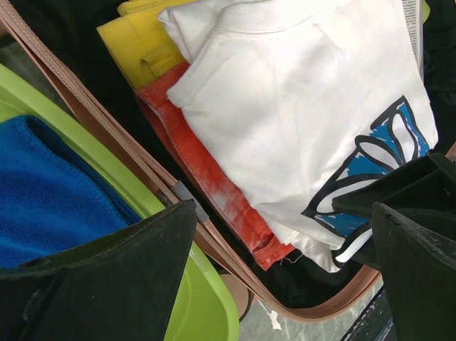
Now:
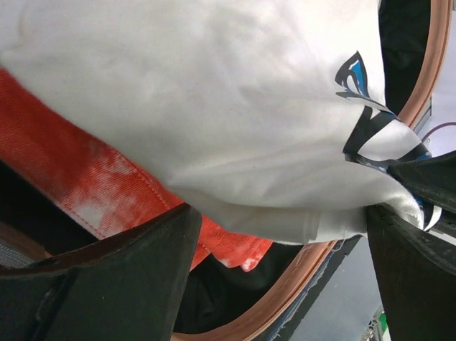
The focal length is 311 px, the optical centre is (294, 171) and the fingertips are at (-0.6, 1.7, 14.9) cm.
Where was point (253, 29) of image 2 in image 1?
[312, 87]
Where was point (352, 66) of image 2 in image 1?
[399, 107]
